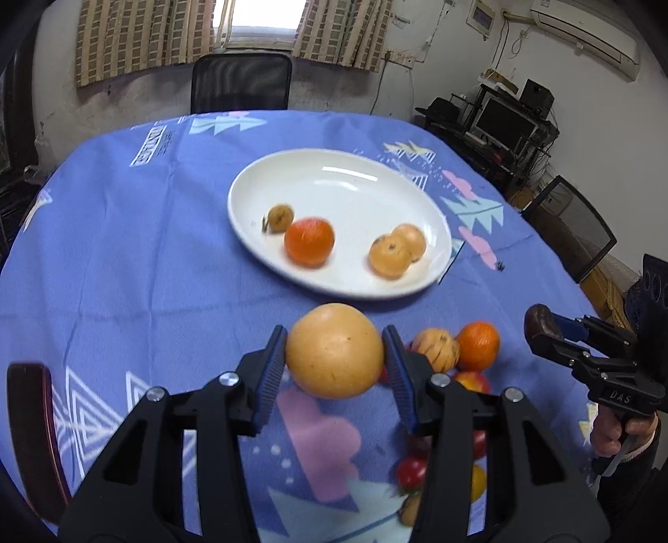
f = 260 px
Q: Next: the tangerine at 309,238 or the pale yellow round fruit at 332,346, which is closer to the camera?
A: the pale yellow round fruit
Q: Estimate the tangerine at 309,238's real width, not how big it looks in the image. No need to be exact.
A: 4 centimeters
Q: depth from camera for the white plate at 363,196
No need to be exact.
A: 34 centimeters
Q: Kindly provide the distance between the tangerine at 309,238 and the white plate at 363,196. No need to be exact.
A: 16 centimeters
